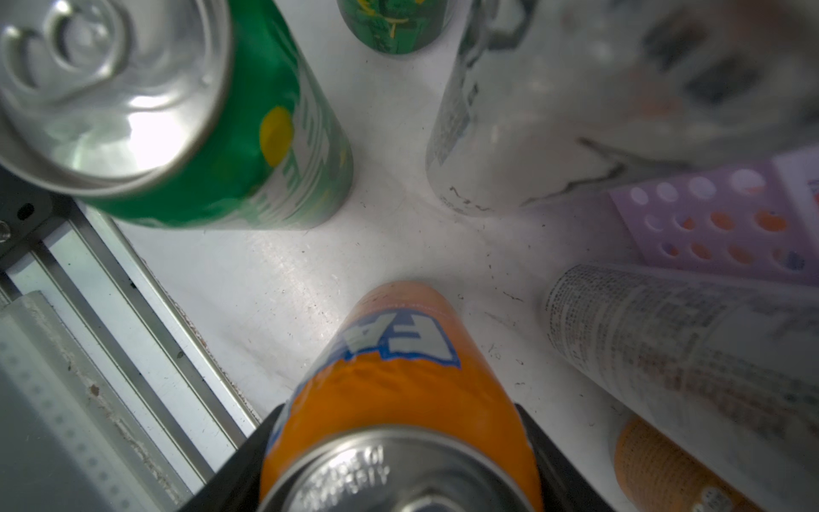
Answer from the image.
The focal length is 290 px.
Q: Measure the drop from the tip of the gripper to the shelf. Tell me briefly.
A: The drop is 0.076m.
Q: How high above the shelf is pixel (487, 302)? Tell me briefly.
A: It's 0.000m up.
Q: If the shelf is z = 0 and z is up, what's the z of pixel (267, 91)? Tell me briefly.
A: It's 0.105m up.
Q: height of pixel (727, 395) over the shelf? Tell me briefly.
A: Its height is 0.097m.
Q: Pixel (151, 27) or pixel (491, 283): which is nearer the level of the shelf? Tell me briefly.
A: Pixel (491, 283) is lower.
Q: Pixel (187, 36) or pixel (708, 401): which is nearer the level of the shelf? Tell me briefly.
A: Pixel (708, 401) is lower.
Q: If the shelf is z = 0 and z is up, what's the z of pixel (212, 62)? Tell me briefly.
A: It's 0.113m up.
